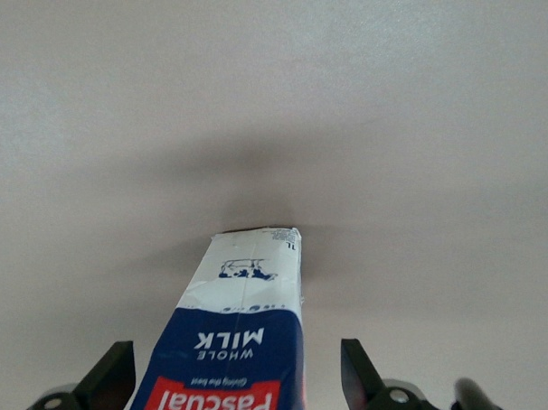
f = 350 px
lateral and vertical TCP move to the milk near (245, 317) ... right by 0.4 cm, up by 1.2 cm
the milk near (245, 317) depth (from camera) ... 16.6 cm
